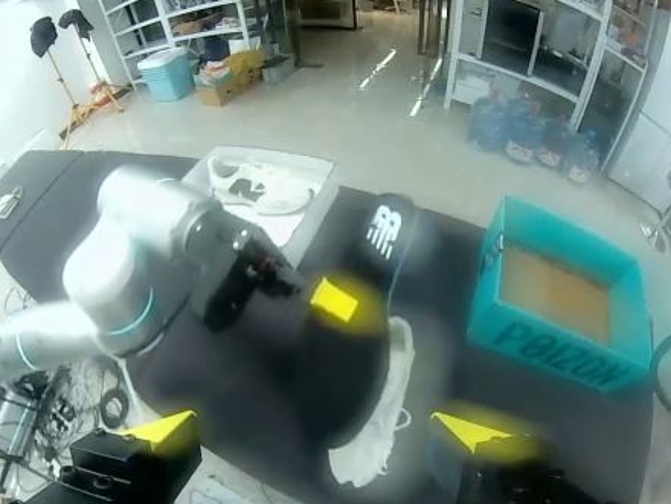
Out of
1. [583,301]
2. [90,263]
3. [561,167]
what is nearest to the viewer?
[90,263]

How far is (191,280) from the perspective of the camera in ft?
2.296

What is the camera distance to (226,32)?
277.5 centimetres

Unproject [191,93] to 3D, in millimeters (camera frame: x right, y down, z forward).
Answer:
(-1678, -1981, 3293)

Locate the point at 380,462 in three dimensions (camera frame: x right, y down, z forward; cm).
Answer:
(7.4, 31.5, 41.2)

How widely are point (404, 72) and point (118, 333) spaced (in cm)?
380.6

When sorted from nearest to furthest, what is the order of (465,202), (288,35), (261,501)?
(261,501) → (465,202) → (288,35)

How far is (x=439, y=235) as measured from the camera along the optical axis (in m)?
0.745

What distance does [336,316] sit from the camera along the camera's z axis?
0.939 ft

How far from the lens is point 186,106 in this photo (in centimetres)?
308.1

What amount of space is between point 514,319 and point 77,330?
2.169 feet

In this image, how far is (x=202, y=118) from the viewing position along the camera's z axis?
9.253 feet

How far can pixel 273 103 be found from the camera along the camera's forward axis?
2.856 metres

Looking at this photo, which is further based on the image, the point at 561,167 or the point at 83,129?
the point at 83,129

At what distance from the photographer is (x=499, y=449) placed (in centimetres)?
5.9

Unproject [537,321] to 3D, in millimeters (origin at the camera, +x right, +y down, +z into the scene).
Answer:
(334, 100, 444)

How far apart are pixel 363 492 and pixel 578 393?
0.495 metres

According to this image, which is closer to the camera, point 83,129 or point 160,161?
point 160,161

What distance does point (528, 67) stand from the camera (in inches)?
79.34

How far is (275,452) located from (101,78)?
5.155m

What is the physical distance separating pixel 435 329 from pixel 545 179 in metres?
2.261

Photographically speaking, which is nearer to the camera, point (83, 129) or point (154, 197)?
point (154, 197)

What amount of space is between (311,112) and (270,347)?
2.534 metres
